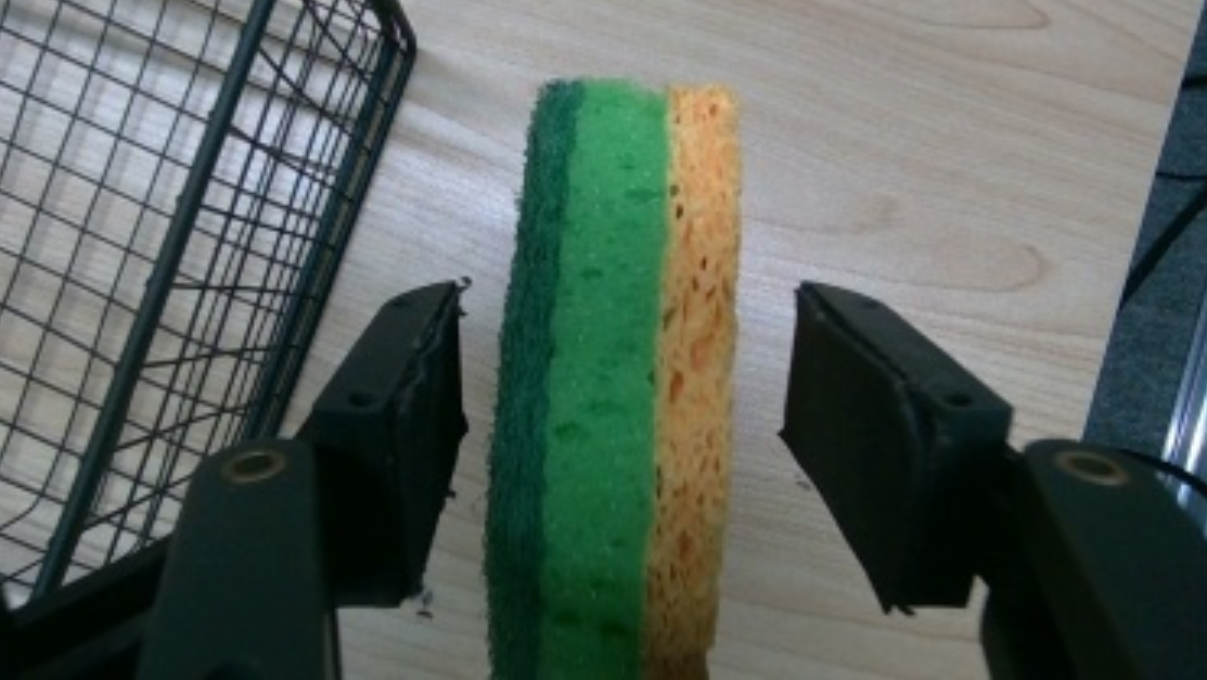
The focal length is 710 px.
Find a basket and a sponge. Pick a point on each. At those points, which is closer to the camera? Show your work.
Basket: pixel (151, 53), depth: about 17.5 cm
Sponge: pixel (619, 323), depth: about 7.6 cm
Comparison: 7.6 < 17.5
Closer: sponge
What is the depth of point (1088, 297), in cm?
17.8
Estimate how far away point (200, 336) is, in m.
0.174
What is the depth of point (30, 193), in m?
0.174
